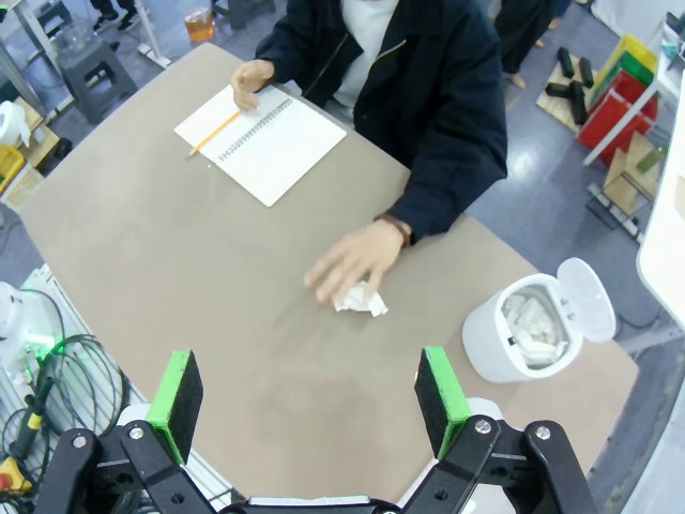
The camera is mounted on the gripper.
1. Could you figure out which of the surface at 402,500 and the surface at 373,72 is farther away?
the surface at 373,72
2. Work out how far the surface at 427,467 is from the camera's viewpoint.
about 525 millimetres
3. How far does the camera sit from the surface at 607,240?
about 1672 millimetres
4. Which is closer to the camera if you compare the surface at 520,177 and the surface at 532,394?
the surface at 532,394
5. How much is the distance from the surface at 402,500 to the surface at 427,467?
about 63 millimetres
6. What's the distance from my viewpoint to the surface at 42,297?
about 706 millimetres
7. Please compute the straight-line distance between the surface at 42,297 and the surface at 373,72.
about 865 millimetres
